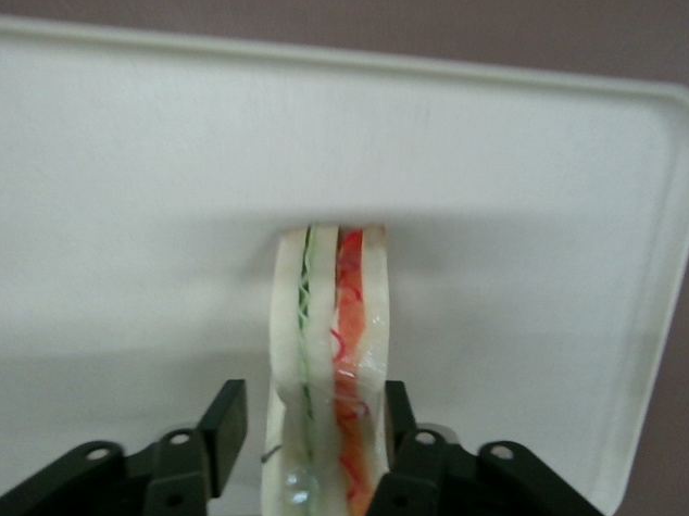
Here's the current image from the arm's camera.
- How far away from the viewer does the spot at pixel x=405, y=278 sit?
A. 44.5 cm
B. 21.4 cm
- B
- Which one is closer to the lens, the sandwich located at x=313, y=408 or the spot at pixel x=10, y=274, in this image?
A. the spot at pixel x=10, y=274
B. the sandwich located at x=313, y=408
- B
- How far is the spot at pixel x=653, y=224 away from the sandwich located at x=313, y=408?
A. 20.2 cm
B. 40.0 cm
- A
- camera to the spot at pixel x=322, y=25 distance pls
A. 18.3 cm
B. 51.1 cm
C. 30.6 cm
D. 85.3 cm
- A
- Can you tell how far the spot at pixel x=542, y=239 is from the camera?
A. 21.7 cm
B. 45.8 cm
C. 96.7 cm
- A
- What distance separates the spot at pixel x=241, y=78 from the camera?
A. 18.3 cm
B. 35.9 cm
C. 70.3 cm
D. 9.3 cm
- A
